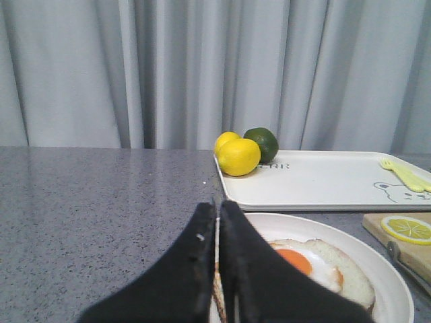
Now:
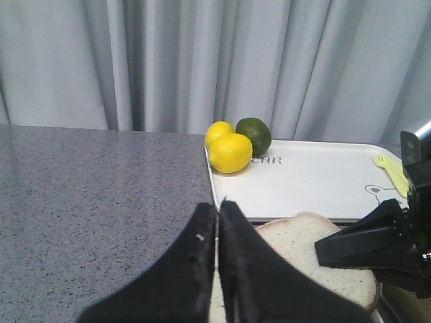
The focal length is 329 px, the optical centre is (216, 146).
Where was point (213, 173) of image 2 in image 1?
[223, 176]
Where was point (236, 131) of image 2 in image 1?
[244, 137]
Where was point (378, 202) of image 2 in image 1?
[388, 195]
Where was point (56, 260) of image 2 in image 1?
[76, 241]
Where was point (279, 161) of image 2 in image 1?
[287, 167]
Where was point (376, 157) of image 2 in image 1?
[382, 161]
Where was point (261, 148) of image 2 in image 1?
[269, 154]
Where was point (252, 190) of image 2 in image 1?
[262, 187]
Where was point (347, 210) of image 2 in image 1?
[357, 200]
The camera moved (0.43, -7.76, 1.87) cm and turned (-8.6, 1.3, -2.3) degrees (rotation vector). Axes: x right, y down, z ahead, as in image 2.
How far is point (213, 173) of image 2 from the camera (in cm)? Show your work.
Match in image 1: (223, 176)
Lens distortion: small
With the camera's turn undone = (223, 176) rotated by (8.6, -1.3, 2.3) degrees = (215, 127)
Parallax in y = 127 - 173 = -46 px
Pixels from centre = 127 - 146 = -19 px
Depth = (focal length × move down - pixels from centre × move ahead) / parallax = (329 × (-7.76) - (-19) × 1.87) / (-46) = (-2553.04 - (-35.53)) / (-46) = -2517.51 / (-46) = 54.7 cm
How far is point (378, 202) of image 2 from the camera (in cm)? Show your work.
Match in image 1: (388, 195)
Lens distortion: small
With the camera's turn undone = (388, 195) rotated by (8.6, -1.3, 2.3) degrees = (375, 152)
Parallax in y = 152 - 202 = -50 px
Pixels from centre = 152 - 146 = 6 px
Depth = (focal length × move down - pixels from centre × move ahead) / parallax = (329 × (-7.76) - 6 × 1.87) / (-50) = (-2553.04 - 11.22) / (-50) = -2564.26 / (-50) = 51.3 cm
